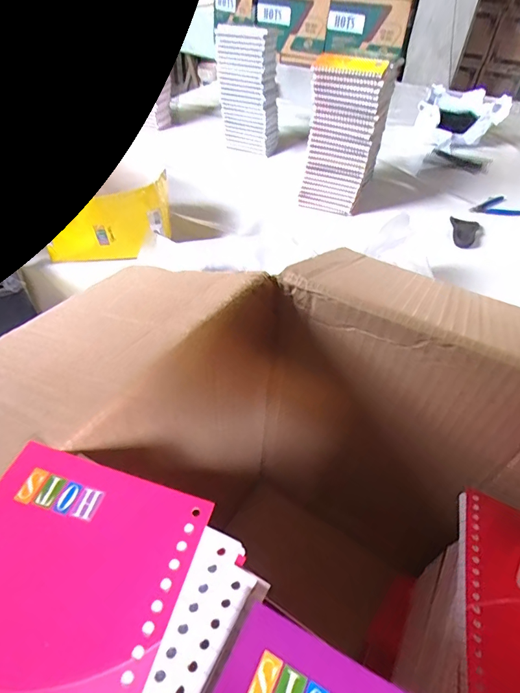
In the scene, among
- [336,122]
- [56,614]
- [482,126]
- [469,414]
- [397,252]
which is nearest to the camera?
[56,614]

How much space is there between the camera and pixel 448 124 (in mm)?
1159

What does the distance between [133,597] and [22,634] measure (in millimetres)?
34

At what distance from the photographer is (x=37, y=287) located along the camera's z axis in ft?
2.21

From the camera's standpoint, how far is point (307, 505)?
0.43 m

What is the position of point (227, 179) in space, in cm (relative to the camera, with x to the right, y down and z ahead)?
(-9.3, -48.7, 116.2)

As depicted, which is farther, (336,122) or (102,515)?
(336,122)

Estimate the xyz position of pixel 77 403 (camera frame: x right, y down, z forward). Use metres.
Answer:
(-0.085, 0.026, 0.187)

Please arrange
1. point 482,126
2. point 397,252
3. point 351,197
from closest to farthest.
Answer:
point 397,252 < point 351,197 < point 482,126

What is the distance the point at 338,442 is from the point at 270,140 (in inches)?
39.52

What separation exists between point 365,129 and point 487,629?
79.8 centimetres

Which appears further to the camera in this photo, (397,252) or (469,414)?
(397,252)

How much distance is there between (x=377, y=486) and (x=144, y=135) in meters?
1.14

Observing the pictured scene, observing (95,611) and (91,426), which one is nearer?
(95,611)

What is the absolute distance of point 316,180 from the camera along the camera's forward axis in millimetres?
875

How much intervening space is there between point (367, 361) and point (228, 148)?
40.68 inches

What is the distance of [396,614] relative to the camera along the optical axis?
1.248 ft

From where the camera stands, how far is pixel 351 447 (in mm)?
342

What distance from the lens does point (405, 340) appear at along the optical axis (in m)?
0.24

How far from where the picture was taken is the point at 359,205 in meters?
1.03

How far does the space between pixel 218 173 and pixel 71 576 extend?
46.22 inches

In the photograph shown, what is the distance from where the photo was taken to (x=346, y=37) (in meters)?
2.03

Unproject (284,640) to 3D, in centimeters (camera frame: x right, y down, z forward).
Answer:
(0.8, 9.2, 12.5)
